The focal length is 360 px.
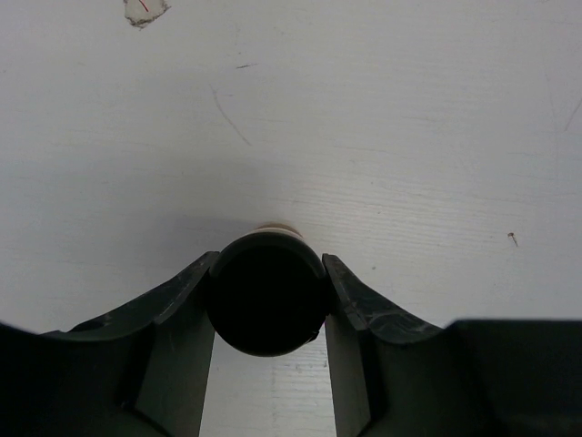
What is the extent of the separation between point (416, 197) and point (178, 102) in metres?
0.155

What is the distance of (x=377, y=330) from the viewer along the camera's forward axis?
0.072m

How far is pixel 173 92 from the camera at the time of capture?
215 millimetres

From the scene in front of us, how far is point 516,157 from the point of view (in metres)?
0.218

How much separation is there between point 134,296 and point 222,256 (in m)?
0.132

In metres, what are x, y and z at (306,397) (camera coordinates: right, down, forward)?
(0.013, 0.109, 0.220)

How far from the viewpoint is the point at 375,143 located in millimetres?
217

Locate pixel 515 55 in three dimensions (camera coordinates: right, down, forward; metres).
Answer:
(0.142, -0.102, 0.217)

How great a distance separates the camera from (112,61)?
0.214 metres

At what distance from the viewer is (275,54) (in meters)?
0.215

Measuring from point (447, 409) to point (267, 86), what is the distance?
0.204 metres

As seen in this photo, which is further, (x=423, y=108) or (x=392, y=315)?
(x=423, y=108)

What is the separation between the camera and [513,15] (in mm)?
216

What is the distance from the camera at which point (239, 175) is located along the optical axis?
8.52 inches
